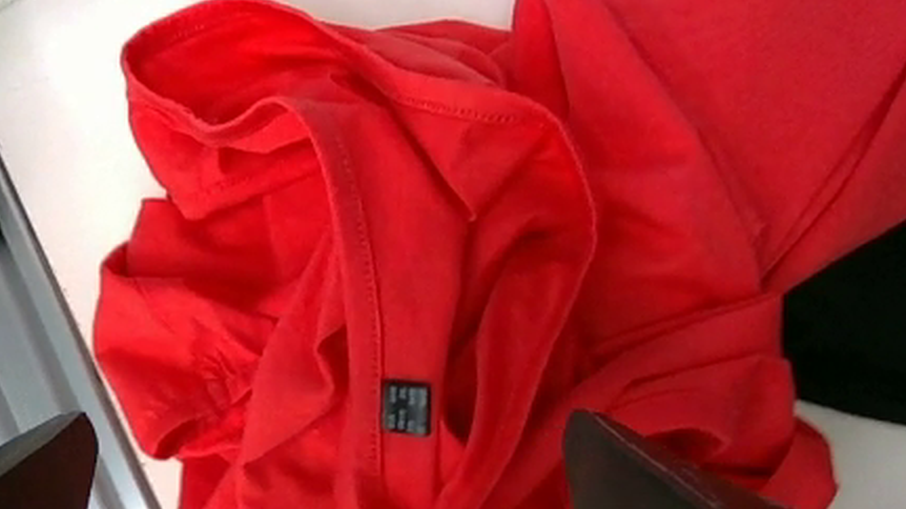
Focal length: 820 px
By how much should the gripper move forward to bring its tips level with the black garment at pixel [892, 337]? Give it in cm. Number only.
8.0

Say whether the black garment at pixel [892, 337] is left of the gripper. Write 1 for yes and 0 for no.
0

